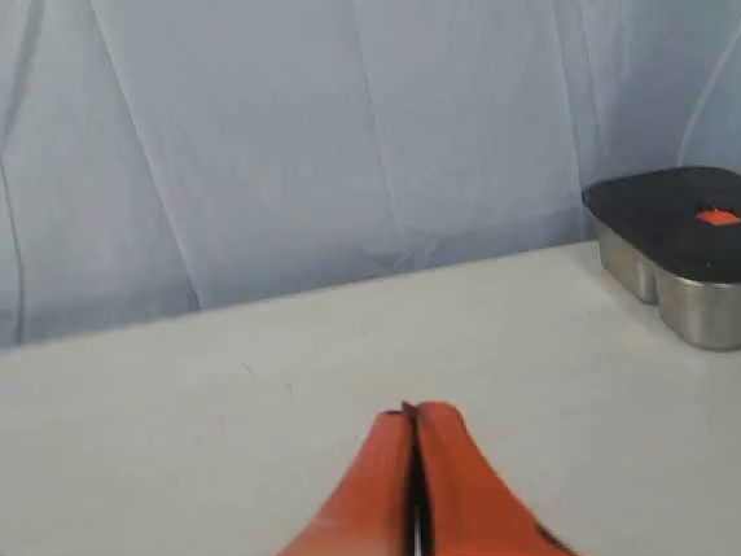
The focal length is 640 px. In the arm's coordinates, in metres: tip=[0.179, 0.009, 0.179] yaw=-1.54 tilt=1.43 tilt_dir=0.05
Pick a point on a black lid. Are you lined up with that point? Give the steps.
Black lid: pixel (713, 253)
Going straight down, the gripper lands: below the picture
Gap right in the picture ≈ 0.217 m
Gap up in the picture ≈ 0.353 m
Picture right, in the arm's axes = (cos(yaw), sin(yaw)) = (cos(-1.54), sin(-1.54)) = (0.031, -1.000)
Picture up, in the arm's axes = (-sin(yaw), cos(yaw)) = (1.000, 0.031)
Move = gap right × picture right + gap up × picture up = 0.217 × (0.031, -1.000) + 0.353 × (1.000, 0.031) = (0.360, -0.206) m
New position = tip + move = (0.179, 0.009) + (0.360, -0.206) = (0.539, -0.197) m
Distance to move = √(0.360² + (-0.206)²) = 0.415 m
Lined up (within 0.02 m)? 0.415 ≥ 0.02, so no
